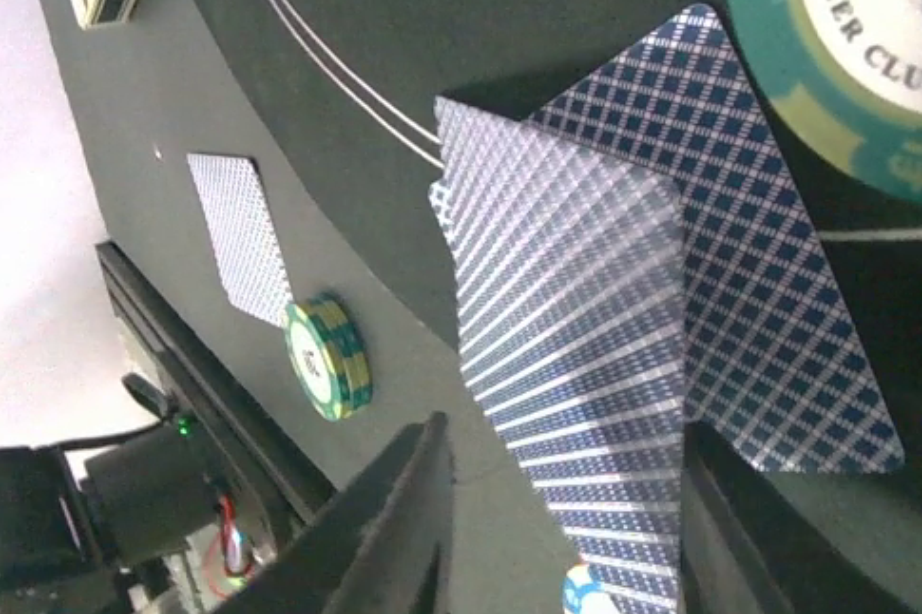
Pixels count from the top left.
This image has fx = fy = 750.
Please find the distance between the tilted card at (582, 312) and the gripper's fingertips. It's 0.020 metres.
How much farther forward along the gripper's axis is the flat card at (772, 257) than the fingertips? 0.012 metres or so.
how much do we translate the arm in the plane at right angles to the fingers to target the flat card at (772, 257) The offset is 0.027 metres right and 0.023 metres up.
